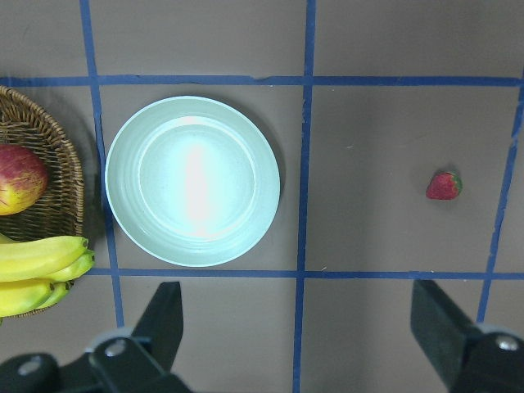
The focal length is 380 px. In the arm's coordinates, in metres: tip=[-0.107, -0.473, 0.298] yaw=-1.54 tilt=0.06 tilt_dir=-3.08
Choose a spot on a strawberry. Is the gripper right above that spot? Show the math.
Strawberry: at (444, 186)
Going straight down, the gripper lands at: (283, 162)
Error right in the picture ≈ 0.180 m
Error up in the picture ≈ -0.026 m
Picture right, in the arm's axes = (cos(yaw), sin(yaw)) = (cos(-1.54), sin(-1.54)) = (0.031, -1.000)
Picture up, in the arm's axes = (-sin(yaw), cos(yaw)) = (1.000, 0.031)
Move = error right × picture right + error up × picture up = 0.180 × (0.031, -1.000) + (-0.026) × (1.000, 0.031) = (-0.020, -0.181) m
New position = tip + move = (-0.107, -0.473) + (-0.020, -0.181) = (-0.127, -0.654) m
Distance to move = √((-0.020)² + (-0.181)²) = 0.182 m
Lined up (within 0.02 m)? 0.182 ≥ 0.02, so no
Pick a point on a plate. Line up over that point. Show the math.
Plate: at (193, 179)
Going straight down, the gripper lands at: (283, 162)
Error right in the picture ≈ -0.107 m
Error up in the picture ≈ -0.018 m
Picture right, in the arm's axes = (cos(yaw), sin(yaw)) = (cos(-1.54), sin(-1.54)) = (0.031, -1.000)
Picture up, in the arm's axes = (-sin(yaw), cos(yaw)) = (1.000, 0.031)
Move = error right × picture right + error up × picture up = -0.107 × (0.031, -1.000) + (-0.018) × (1.000, 0.031) = (-0.021, 0.106) m
New position = tip + move = (-0.107, -0.473) + (-0.021, 0.106) = (-0.128, -0.367) m
Distance to move = √((-0.021)² + 0.106²) = 0.108 m
Lined up to begin with (within 0.02 m)? 0.108 ≥ 0.02, so no
